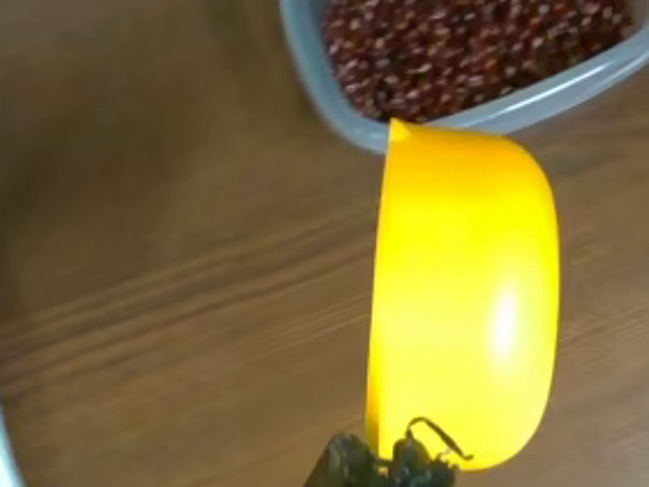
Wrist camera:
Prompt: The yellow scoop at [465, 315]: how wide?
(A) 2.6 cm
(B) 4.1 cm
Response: (A)

